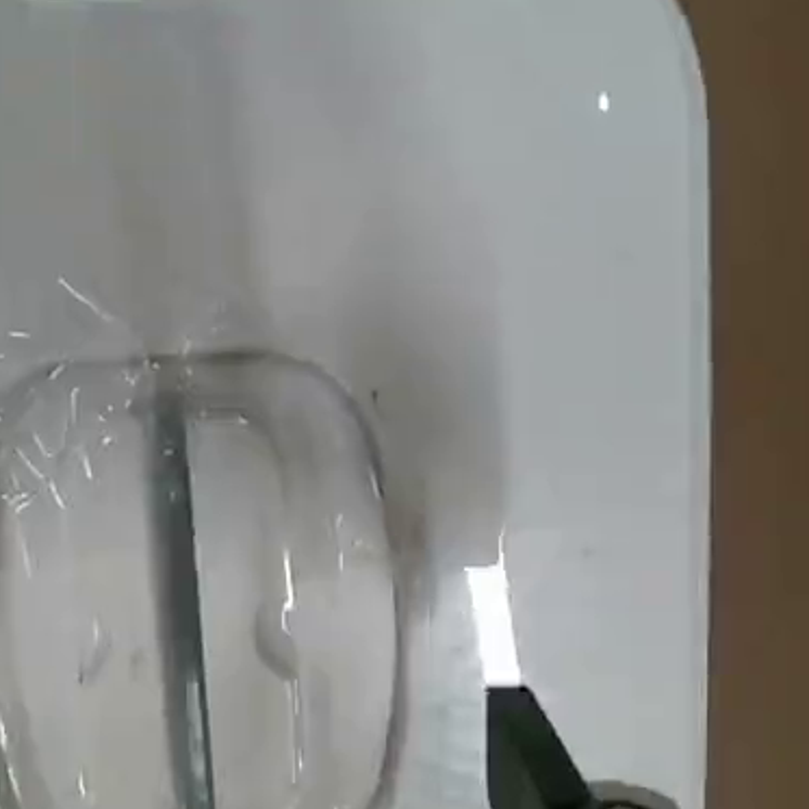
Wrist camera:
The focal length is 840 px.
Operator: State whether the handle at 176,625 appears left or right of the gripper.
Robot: Pretty sure it's left.
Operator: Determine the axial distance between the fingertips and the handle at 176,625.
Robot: The handle at 176,625 is 0.023 m ahead.
